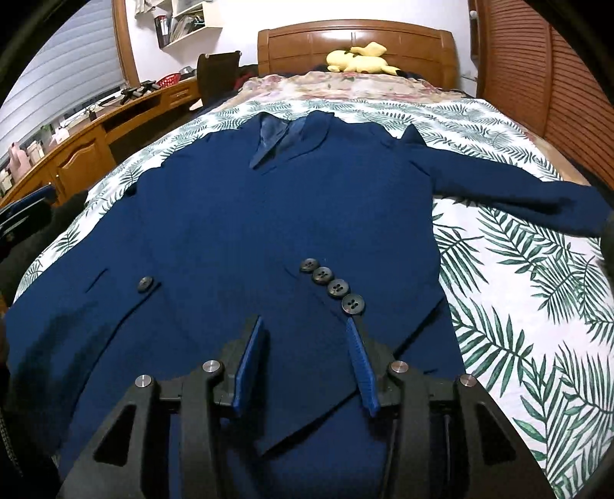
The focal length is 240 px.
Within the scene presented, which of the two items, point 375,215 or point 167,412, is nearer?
point 167,412

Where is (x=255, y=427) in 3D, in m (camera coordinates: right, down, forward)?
(-0.025, 0.080, 0.092)

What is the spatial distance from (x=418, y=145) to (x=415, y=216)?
0.540 ft

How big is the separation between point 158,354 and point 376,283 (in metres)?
0.149

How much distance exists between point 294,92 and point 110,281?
41.61 inches

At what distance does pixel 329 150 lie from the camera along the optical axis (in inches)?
11.94

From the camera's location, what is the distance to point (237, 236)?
195 millimetres

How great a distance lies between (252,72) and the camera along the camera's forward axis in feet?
4.127

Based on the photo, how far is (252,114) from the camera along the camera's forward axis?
589mm

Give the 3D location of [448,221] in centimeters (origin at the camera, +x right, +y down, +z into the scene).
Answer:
(13.8, -3.9, 20.0)

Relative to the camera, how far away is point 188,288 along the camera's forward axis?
0.159 meters

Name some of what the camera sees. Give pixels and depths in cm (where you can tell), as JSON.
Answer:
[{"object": "wooden desk", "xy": [96, 134]}, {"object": "dark chair", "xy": [219, 73], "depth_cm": 95.9}]

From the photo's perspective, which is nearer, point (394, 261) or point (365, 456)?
point (365, 456)

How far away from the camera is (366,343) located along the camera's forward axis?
0.093m

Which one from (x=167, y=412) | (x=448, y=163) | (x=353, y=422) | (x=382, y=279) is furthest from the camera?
(x=448, y=163)

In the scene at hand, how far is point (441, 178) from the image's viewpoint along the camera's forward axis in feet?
0.766

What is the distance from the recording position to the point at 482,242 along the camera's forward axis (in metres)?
0.177

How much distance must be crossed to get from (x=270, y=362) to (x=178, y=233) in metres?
0.162
